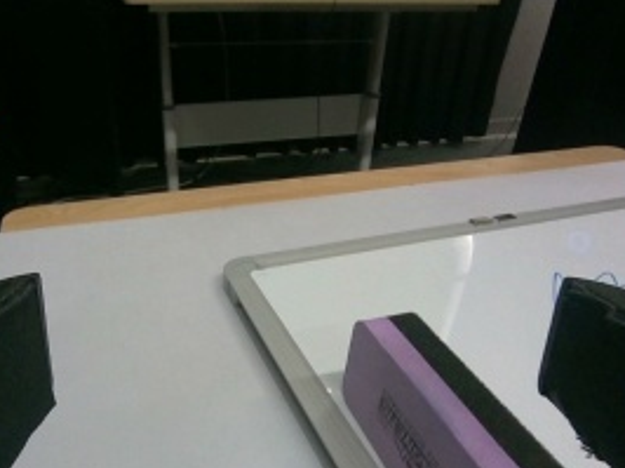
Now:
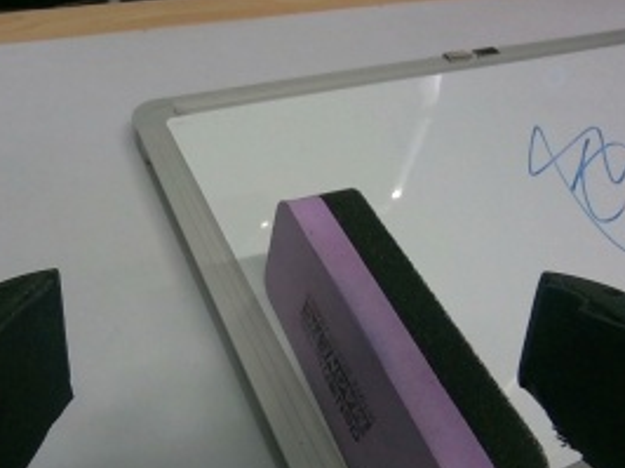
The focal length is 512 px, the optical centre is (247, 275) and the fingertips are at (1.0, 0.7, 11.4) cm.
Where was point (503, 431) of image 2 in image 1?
out of view
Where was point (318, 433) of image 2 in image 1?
out of view
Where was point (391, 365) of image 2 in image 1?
[457, 431]
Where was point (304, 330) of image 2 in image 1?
[381, 422]
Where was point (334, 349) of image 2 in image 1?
[409, 429]
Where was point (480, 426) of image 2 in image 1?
out of view
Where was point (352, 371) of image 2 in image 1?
[425, 444]
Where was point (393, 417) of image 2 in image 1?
out of view
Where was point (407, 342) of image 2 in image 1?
[467, 414]
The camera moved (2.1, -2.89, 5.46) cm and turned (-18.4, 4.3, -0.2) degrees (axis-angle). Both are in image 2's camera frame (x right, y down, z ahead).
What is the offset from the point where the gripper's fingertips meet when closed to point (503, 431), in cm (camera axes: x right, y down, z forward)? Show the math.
Same point in image 1: out of view, so can't triangulate
Depth by eye ~ 12.3 cm
Right of the camera = (x - centre x) * depth / focal length = (503 - 247) * 12.3 / 512 = 6.2 cm
Down from the camera = (y - centre y) * depth / focal length = (431 - 275) * 12.3 / 512 = 3.7 cm
From the fingertips = (right, down, depth) - fingertips = (6.2, 3.7, 12.3) - (1.0, 0.7, 11.4) = (5.2, 3.0, 0.9) cm
Would the fingertips close on that exact spot? no
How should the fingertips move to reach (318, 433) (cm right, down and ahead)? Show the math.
Same point in image 1: out of view, so can't triangulate
Depth by eye ~ 17.1 cm
Right of the camera = (x - centre x) * depth / focal length = (318 - 247) * 17.1 / 512 = 2.4 cm
Down from the camera = (y - centre y) * depth / focal length = (433 - 275) * 17.1 / 512 = 5.3 cm
From the fingertips = (right, down, depth) - fingertips = (2.4, 5.3, 17.1) - (1.0, 0.7, 11.4) = (1.4, 4.6, 5.7) cm
Would the fingertips close on that exact spot? no
